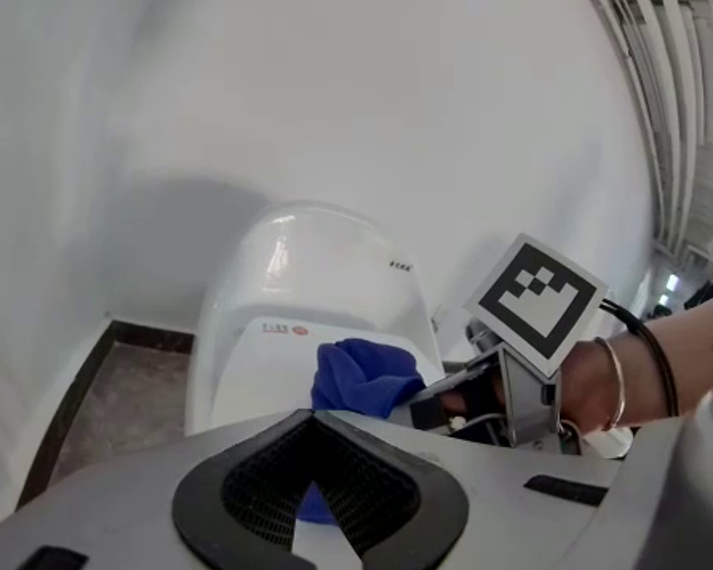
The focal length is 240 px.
Question: Ranking pixel 159,190 and pixel 195,391 by distance from the camera, which comes out farther? Answer in JSON.
Answer: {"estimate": "pixel 159,190"}

Question: Ranking pixel 211,157 and pixel 301,181 by distance from the camera, which comes out farther? Answer in JSON.
Answer: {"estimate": "pixel 301,181"}

Question: Let me know the depth of pixel 165,225. Give it in inches. Answer in JSON.
Answer: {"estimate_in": 20.1}

